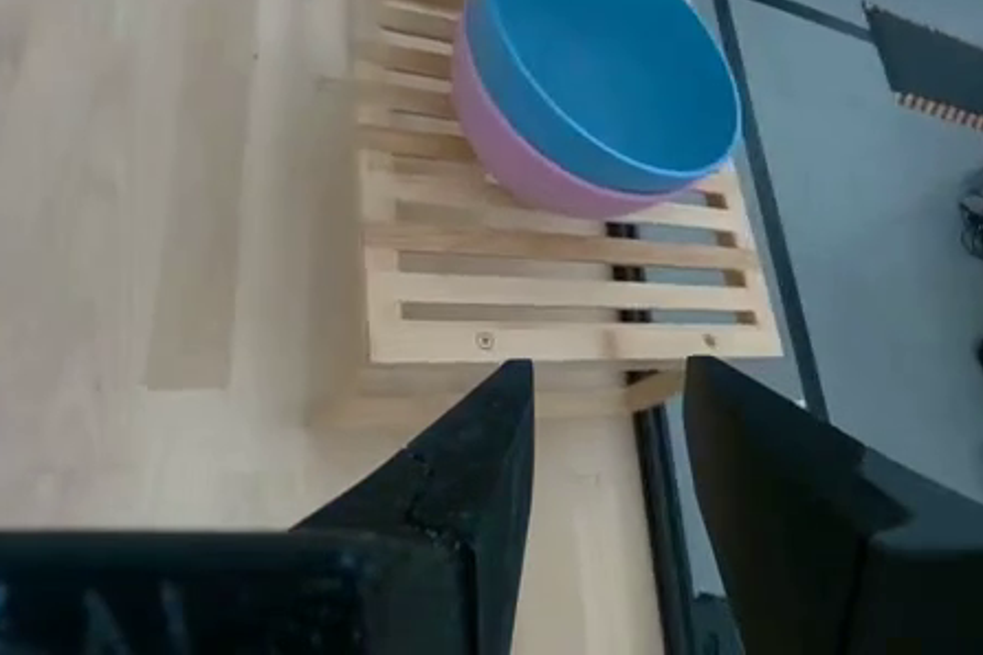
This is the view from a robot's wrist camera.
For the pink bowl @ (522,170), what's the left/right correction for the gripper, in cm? Left by 1.8cm
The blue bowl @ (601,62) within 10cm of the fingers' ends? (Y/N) N
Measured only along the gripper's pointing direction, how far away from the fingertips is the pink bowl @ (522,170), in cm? 21.8cm
